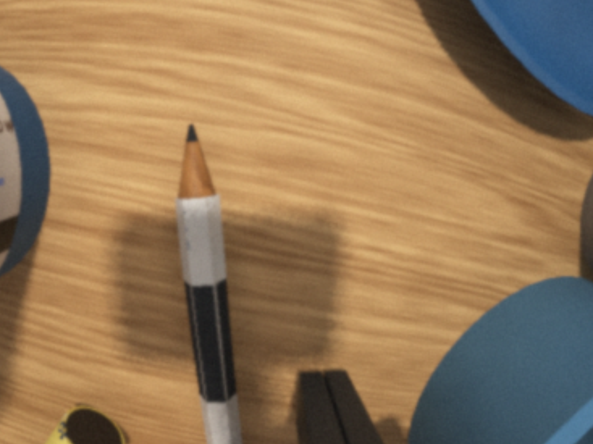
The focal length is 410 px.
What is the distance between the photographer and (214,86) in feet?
0.300

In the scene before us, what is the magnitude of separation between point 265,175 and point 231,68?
0.027 meters

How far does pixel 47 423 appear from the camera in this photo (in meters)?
0.106

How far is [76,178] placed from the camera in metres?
0.092

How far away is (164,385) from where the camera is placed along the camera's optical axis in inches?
4.17

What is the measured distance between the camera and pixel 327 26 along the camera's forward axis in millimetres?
91

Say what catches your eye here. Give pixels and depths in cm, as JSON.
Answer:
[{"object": "pencil", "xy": [209, 310], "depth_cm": 9.2}]

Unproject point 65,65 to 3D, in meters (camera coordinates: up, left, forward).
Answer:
(0.041, 0.057, 0.086)

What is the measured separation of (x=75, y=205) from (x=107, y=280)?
0.071 feet

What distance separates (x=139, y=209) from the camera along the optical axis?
0.313 ft

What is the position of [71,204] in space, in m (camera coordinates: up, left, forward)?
(0.005, 0.057, 0.093)

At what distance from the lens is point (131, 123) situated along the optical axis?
0.299 feet

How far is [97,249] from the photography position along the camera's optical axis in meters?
0.096

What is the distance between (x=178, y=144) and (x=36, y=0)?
0.058 meters

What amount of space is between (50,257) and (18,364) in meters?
0.041
